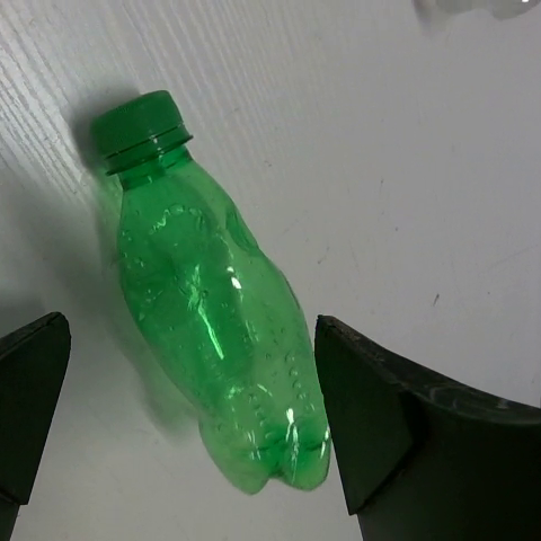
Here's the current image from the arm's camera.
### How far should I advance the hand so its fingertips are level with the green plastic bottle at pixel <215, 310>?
In the pointing direction, the distance still to close between the jaws and the green plastic bottle at pixel <215, 310> is 0.007 m.

